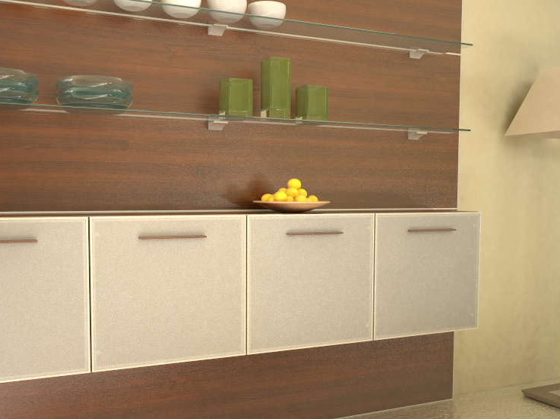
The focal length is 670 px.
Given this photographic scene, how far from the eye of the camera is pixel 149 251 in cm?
248

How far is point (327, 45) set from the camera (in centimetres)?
320

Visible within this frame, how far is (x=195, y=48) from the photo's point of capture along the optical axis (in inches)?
114

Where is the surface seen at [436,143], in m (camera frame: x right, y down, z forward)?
(0.82, -0.34, 3.52)

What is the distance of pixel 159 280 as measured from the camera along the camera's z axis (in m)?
2.50

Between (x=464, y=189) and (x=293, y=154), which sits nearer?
(x=293, y=154)

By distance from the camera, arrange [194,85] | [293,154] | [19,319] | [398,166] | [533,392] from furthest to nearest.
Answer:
[533,392], [398,166], [293,154], [194,85], [19,319]

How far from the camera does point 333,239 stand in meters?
2.85

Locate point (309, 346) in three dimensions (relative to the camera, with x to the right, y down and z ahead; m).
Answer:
(0.12, 0.58, 2.81)

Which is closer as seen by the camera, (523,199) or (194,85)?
(194,85)

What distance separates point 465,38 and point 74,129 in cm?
213

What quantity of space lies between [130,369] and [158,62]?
4.27 ft

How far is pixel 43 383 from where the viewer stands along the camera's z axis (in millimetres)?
2649

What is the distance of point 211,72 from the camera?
2944 millimetres

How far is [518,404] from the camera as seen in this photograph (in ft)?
11.6

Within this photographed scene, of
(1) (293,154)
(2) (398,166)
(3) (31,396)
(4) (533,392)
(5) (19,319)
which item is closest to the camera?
(5) (19,319)

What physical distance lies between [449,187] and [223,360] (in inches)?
59.6

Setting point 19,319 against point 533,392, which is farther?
point 533,392

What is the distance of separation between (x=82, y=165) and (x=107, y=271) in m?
0.52

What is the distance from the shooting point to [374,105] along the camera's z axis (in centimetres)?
333

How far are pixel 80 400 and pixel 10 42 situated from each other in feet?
4.74

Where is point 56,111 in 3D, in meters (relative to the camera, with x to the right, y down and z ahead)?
(-0.85, -0.37, 2.55)

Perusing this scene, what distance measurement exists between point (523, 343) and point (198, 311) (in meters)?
2.22
